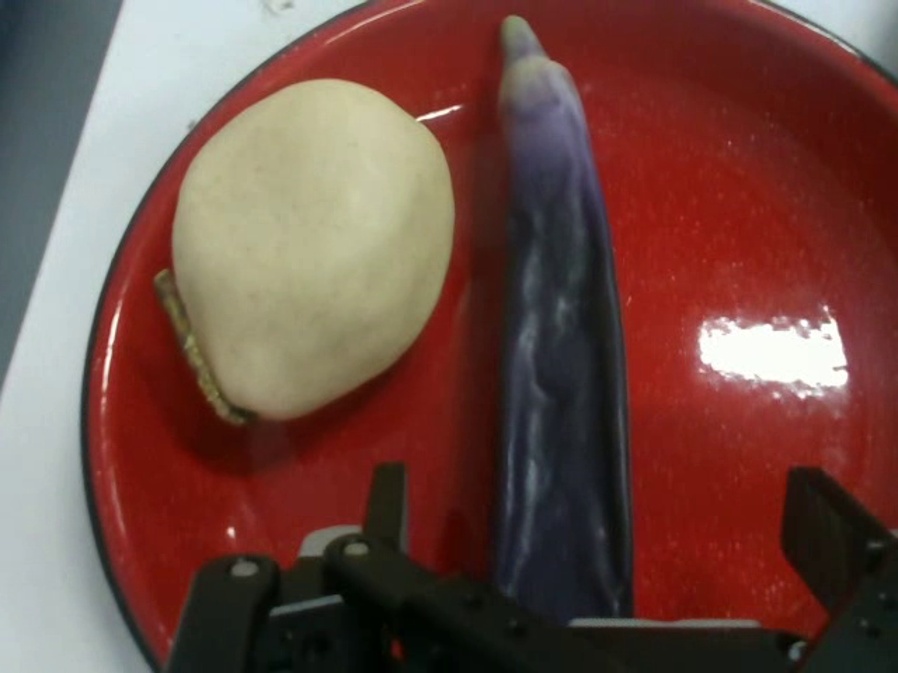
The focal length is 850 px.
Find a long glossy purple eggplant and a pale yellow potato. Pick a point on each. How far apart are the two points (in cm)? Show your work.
Long glossy purple eggplant: at (566, 525), depth ≈ 20.8 cm
Pale yellow potato: at (316, 216), depth ≈ 19.8 cm
Difference across the image ≈ 9.5 cm
Depth difference = 20.8 - 19.8 = 1.0 cm
Straight-line distance = sqrt(difference across the image^2 + depth difference^2) = sqrt(9.5^2 + 1.0^2) = 9.6 cm
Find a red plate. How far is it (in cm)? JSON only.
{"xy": [747, 133], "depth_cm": 25.4}
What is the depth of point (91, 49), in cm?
30.8
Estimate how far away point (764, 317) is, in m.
0.244
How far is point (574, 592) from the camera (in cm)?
20.3
